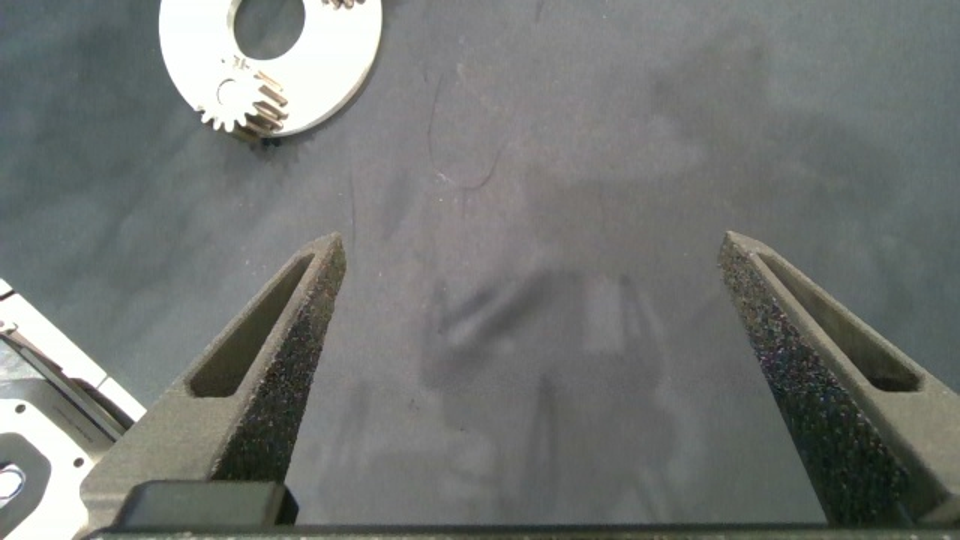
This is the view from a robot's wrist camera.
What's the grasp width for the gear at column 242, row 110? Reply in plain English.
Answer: The real-world width of the gear at column 242, row 110 is close to 4.6 cm.
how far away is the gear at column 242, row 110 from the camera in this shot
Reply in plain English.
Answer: Along the camera's viewing axis, the gear at column 242, row 110 is 27.7 cm out.
